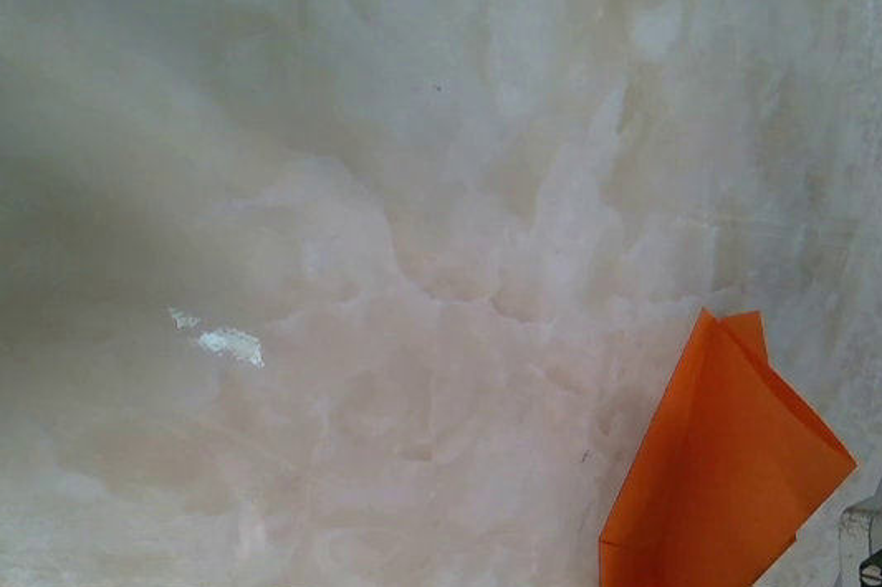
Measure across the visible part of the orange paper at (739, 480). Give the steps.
Real size ~ 6.5 cm
Edges: (645, 438), (811, 513)
Size in the image = sqrt((811 - 645)**2 + (513 - 438)**2) = 182 px
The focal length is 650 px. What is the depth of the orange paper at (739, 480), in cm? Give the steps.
Depth = focal length * real size / size in the image = 650 * 6.5 / 182 = 23.2 cm
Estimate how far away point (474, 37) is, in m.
0.140
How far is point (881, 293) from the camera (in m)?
0.419
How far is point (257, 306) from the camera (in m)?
0.125
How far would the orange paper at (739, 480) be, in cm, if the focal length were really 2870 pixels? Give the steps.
Depth = focal length * real size / size in the image = 2870 * 6.5 / 182 = 102.5 cm
